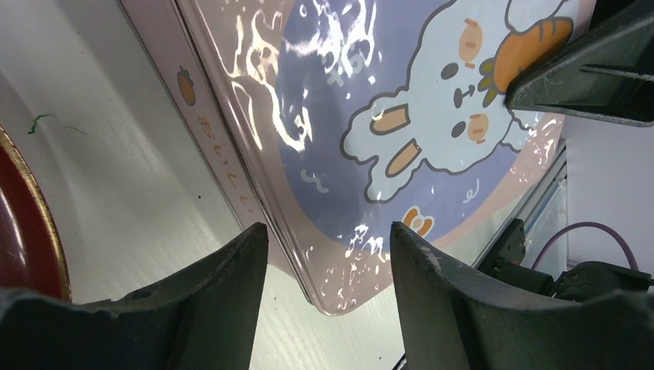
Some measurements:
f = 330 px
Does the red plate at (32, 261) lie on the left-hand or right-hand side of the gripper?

left

